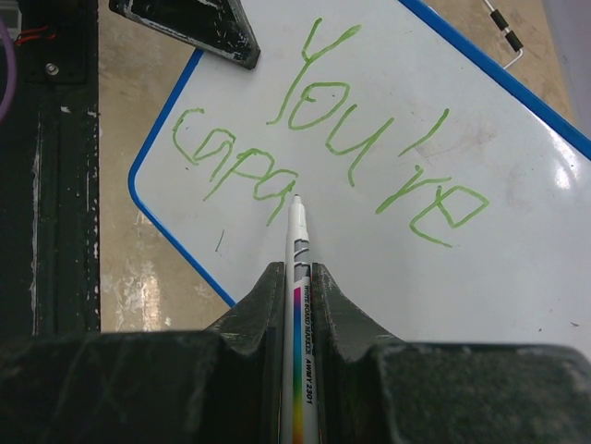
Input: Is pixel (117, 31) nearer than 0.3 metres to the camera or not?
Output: No.
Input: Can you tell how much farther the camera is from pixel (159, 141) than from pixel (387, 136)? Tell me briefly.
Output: That's about 0.053 metres.
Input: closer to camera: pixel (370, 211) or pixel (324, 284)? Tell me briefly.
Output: Pixel (324, 284) is the nearer one.
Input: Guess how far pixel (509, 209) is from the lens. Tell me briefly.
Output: It's roughly 0.179 metres from the lens.
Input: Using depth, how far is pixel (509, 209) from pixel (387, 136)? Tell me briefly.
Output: They're about 0.072 metres apart.
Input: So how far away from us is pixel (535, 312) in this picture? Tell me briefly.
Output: Estimated at 0.177 metres.
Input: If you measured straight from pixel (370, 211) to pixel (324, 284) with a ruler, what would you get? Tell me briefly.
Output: About 0.099 metres apart.
